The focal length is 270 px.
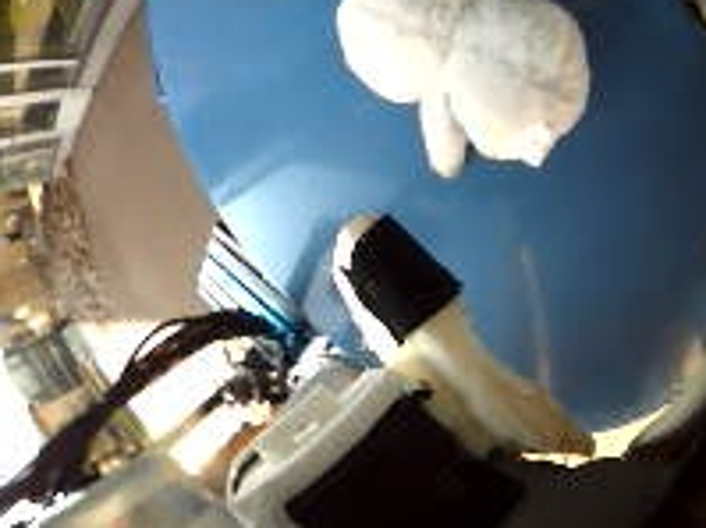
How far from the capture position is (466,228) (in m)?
0.208

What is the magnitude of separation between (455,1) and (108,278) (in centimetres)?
423.0

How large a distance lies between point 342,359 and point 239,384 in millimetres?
388

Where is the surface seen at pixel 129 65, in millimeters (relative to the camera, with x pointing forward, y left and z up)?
(1064, 1455, 1324)

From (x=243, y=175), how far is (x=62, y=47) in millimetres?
2486

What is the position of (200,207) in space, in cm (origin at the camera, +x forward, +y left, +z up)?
(136.4, 86.7, 30.5)

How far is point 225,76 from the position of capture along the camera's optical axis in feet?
0.686

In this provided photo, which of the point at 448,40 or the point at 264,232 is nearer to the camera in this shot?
the point at 448,40

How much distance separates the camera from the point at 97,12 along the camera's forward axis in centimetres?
65.2

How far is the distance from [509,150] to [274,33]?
0.686 ft

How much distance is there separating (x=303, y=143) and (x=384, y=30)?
141 millimetres

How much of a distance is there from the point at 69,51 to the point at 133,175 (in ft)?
3.979

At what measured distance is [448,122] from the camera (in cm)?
13.6

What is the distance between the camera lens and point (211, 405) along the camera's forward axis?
700 millimetres

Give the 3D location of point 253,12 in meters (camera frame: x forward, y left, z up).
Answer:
(0.166, 0.075, 0.229)

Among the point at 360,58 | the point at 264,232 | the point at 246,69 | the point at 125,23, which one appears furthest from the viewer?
the point at 125,23

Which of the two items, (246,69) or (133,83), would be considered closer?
(246,69)

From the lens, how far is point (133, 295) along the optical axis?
244.4 centimetres

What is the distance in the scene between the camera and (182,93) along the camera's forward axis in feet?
0.776

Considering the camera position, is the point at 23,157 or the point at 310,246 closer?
the point at 310,246

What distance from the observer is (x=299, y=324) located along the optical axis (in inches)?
15.45

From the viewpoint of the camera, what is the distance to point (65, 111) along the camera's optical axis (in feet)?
4.241

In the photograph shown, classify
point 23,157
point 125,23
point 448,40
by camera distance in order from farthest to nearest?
point 23,157, point 125,23, point 448,40
